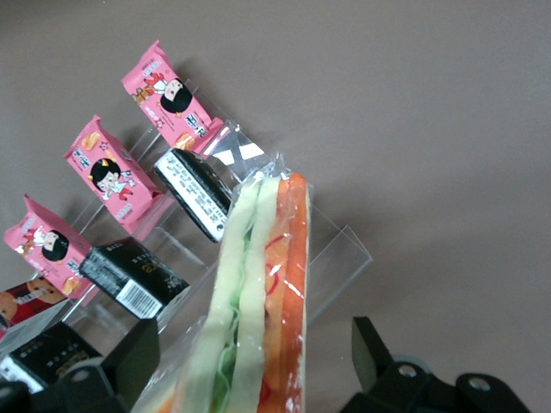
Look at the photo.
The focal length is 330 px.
Is the sandwich at (x=258, y=285) in front of the spot at (x=203, y=153), as seen from the camera?
yes

camera to the spot at (x=139, y=120) distance pls
roughly 39.0 cm

For this image, determine the depth of the spot at (x=523, y=181).
roughly 34.3 cm

Compute the depth of the spot at (x=99, y=43) in camera coordinates.
roughly 39.0 cm

Range to the spot at (x=87, y=304)?
roughly 35.2 cm

